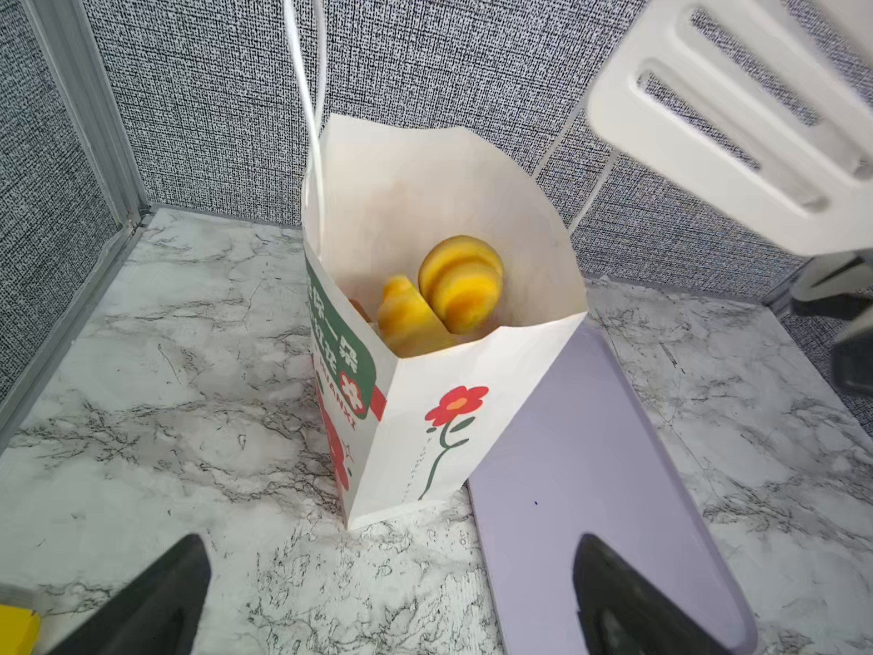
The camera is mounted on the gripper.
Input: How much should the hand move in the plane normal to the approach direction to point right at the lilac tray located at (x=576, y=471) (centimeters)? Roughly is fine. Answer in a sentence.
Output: Aligning the claw with the lilac tray located at (x=576, y=471) in the tool frame takes 22cm right and 23cm down.
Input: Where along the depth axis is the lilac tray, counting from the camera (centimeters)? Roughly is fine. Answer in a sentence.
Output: The depth of the lilac tray is 43cm.
